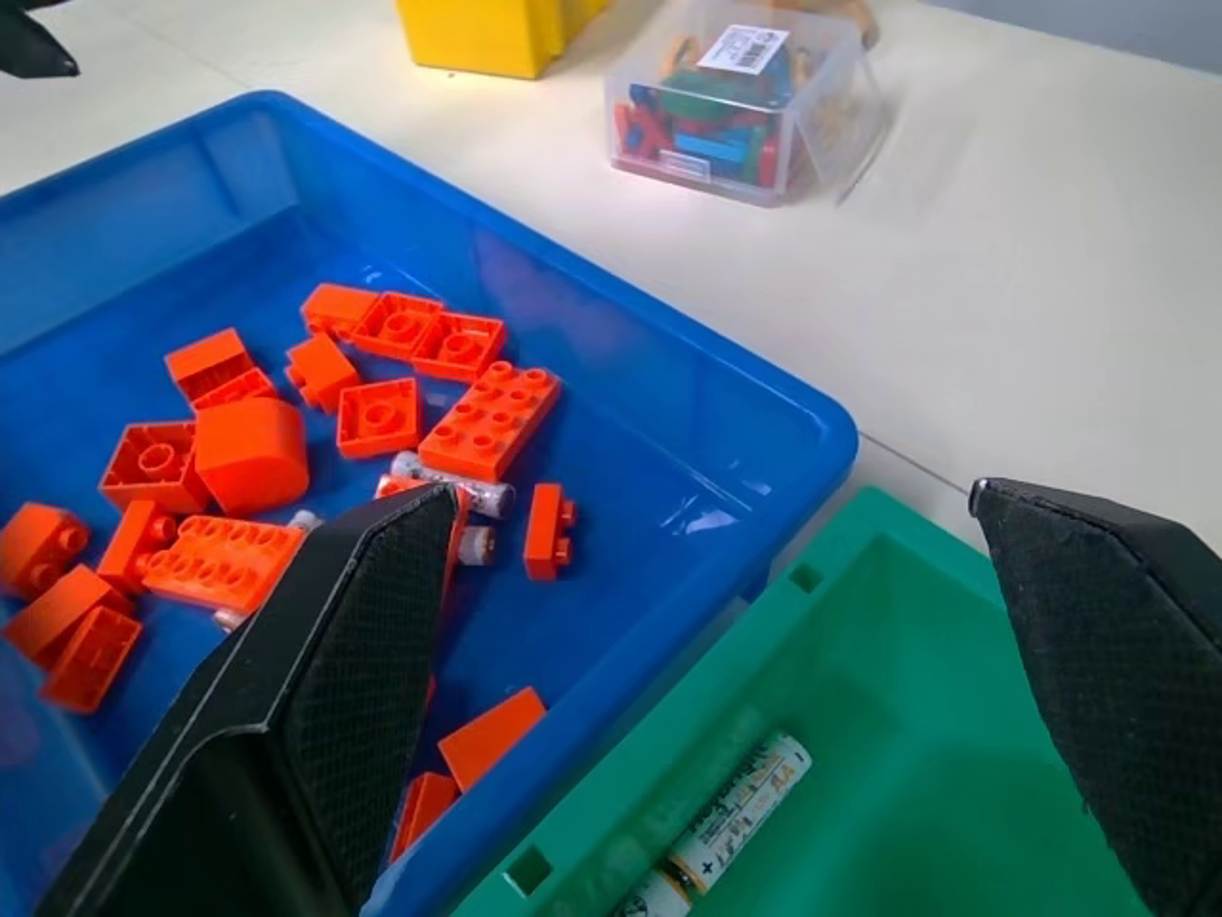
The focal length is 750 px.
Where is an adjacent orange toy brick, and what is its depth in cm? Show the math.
Position in the image: (503, 409)
Endpoints: (461, 400), (523, 444)
Size in the image = sqrt((523 - 461)^2 + (444 - 400)^2) = 76 px
Real size: about 3.1 cm
Depth = focal length * real size / size in the image = 750 * 3.1 / 76 = 30.6 cm
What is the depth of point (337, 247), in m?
0.38
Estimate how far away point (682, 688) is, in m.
0.17
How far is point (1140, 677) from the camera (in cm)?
6.8
